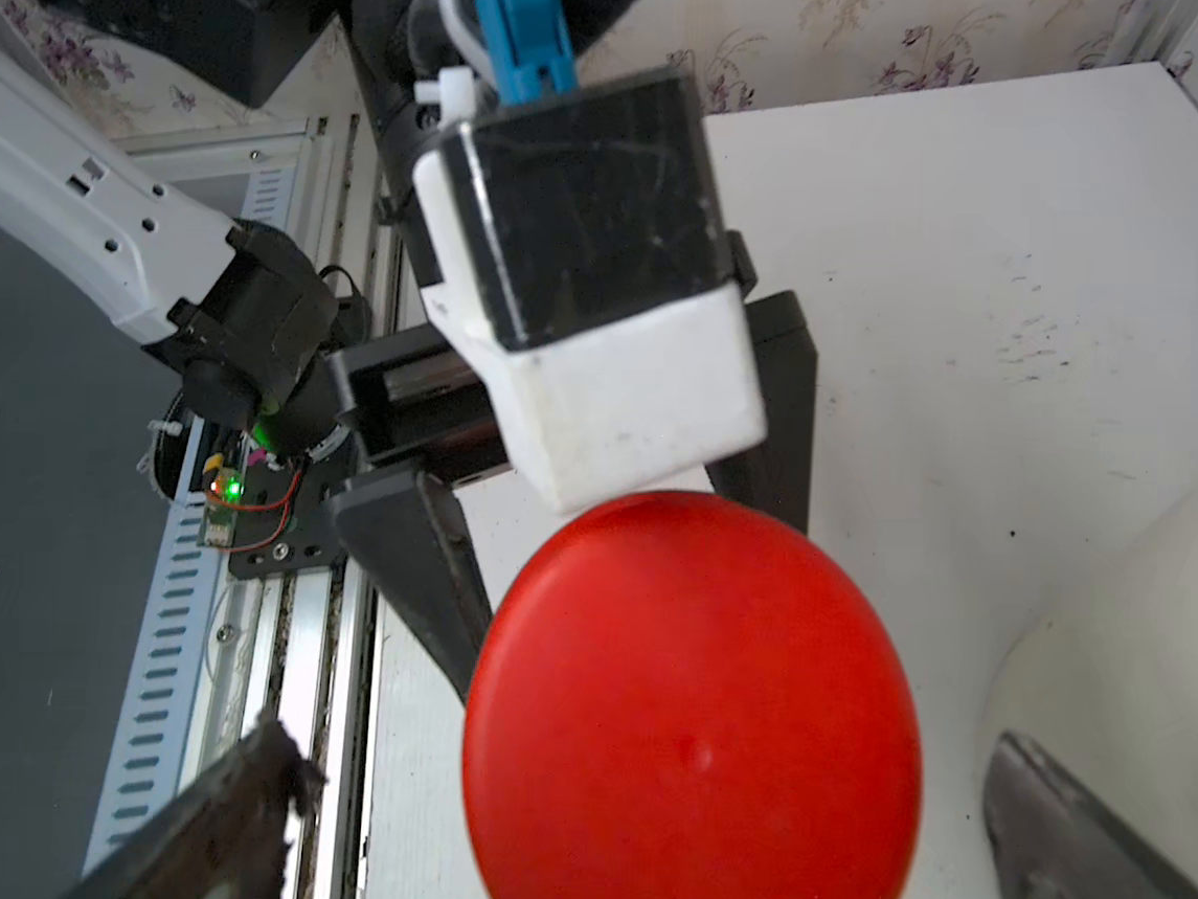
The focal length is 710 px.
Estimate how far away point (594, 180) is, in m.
0.086
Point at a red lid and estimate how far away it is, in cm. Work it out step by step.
Location: (695, 739)
Edges: (464, 748), (919, 748)
Apparent size = 919 - 464 = 455 px
Physical size ≈ 6.6 cm
Depth = focal length × physical size / apparent size = 710 × 6.6 / 455 = 10.3 cm
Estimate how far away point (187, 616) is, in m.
0.425
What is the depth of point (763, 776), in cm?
10.0
